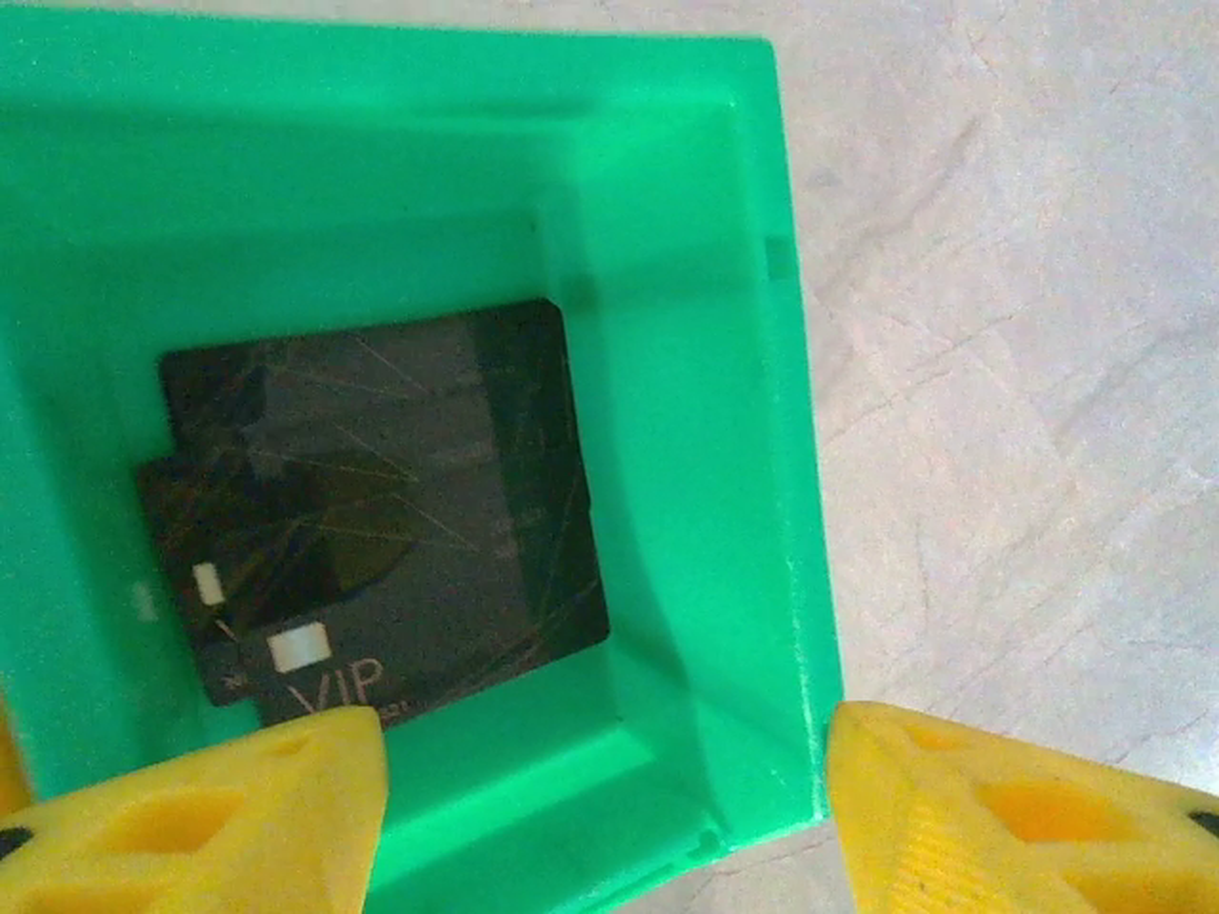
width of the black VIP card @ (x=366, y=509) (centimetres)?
Around 9.5 centimetres across.
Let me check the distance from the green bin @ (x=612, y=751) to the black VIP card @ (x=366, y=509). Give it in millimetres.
It comes to 91 millimetres.
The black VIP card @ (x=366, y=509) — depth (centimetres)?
It's about 16.4 centimetres away.
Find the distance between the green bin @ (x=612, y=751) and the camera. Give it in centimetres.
19.6 centimetres.
